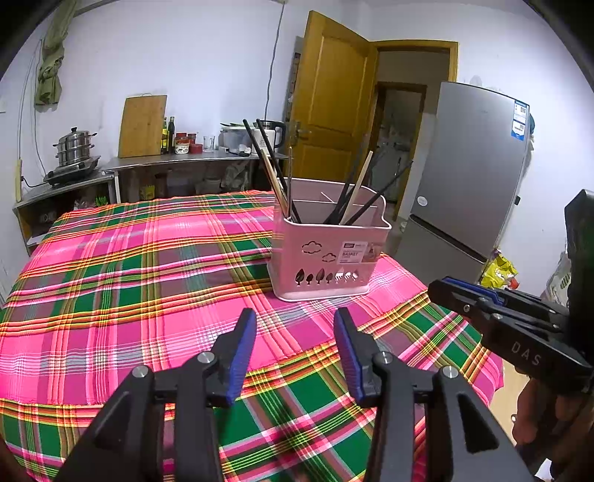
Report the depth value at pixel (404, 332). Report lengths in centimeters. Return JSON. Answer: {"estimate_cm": 26.6}
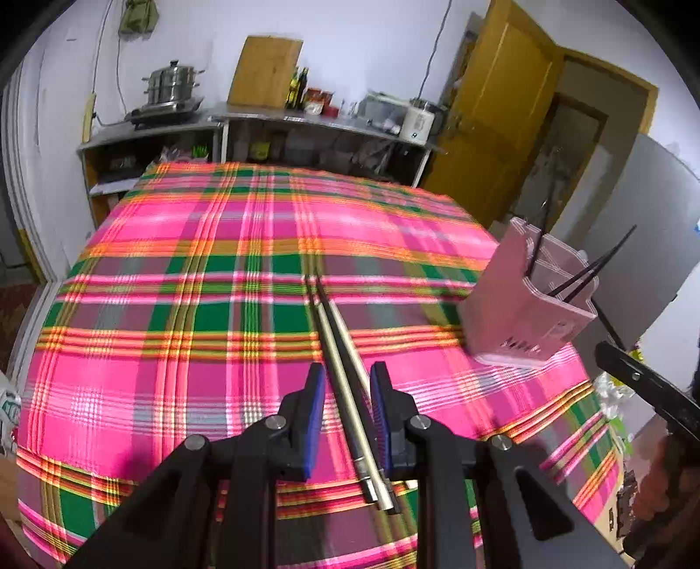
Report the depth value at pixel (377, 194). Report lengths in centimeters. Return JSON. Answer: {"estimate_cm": 53.0}
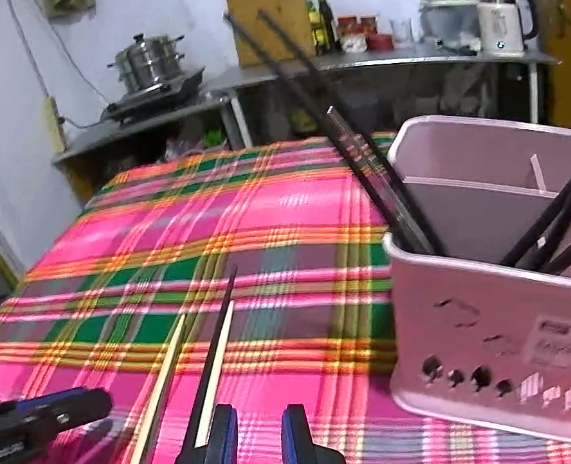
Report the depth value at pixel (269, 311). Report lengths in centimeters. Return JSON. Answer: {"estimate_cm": 30.5}
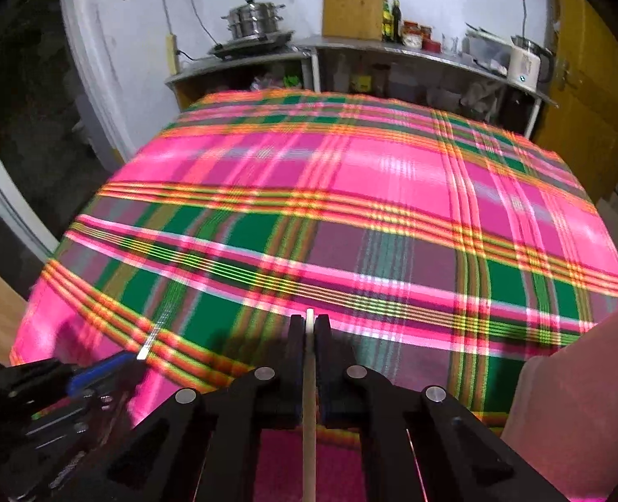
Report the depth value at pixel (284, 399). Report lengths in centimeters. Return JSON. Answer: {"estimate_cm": 6.8}
